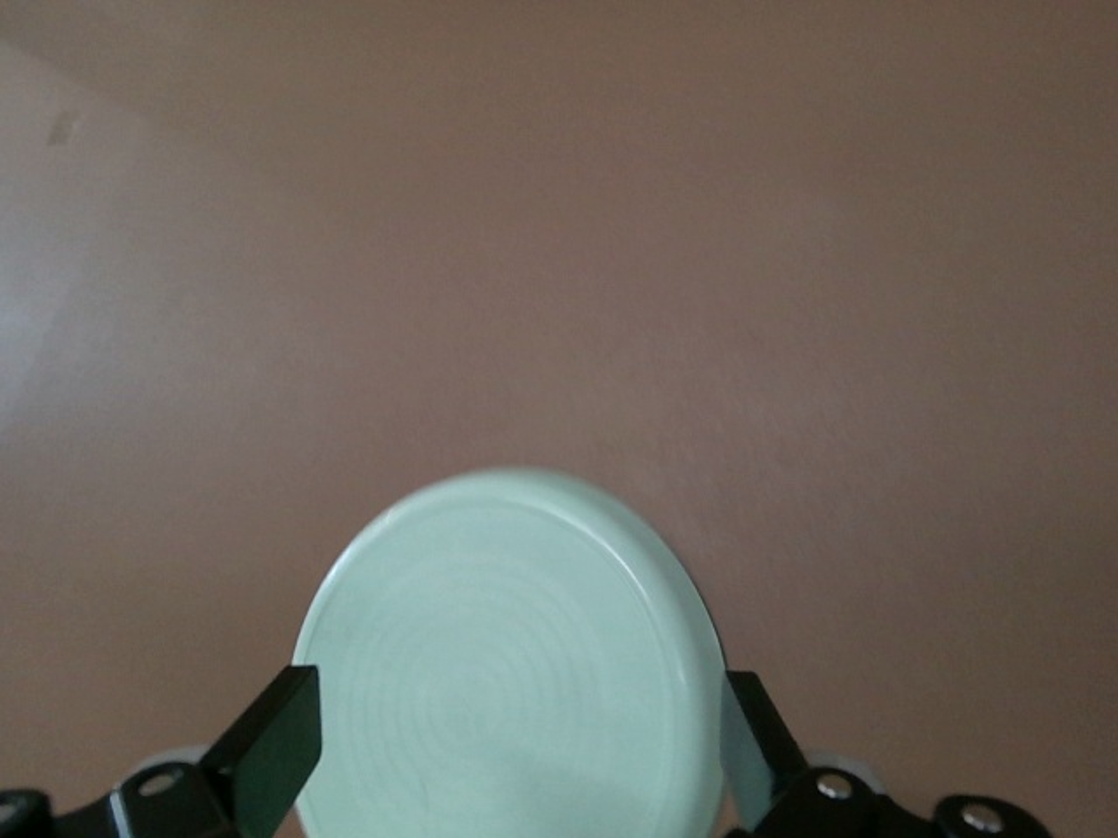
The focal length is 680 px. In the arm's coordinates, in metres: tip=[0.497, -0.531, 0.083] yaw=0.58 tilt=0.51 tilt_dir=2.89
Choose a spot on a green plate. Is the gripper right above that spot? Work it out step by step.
Green plate: at (514, 646)
Going straight down, the gripper lands at: (603, 664)
Error right in the image ≈ -0.031 m
Error up in the image ≈ 0.005 m
Image right, in the arm's axes = (cos(yaw), sin(yaw)) = (cos(0.58), sin(0.58)) = (0.836, 0.548)
Image up, in the arm's axes = (-sin(yaw), cos(yaw)) = (-0.548, 0.836)
Move = error right × image right + error up × image up = -0.031 × (0.836, 0.548) + 0.005 × (-0.548, 0.836) = (-0.029, -0.013) m
Target = tip + move = (0.497, -0.531) + (-0.029, -0.013) = (0.468, -0.544) m
Distance to move = √((-0.029)² + (-0.013)²) = 0.032 m
Lined up (within 0.02 m)? 0.032 ≥ 0.02, so no
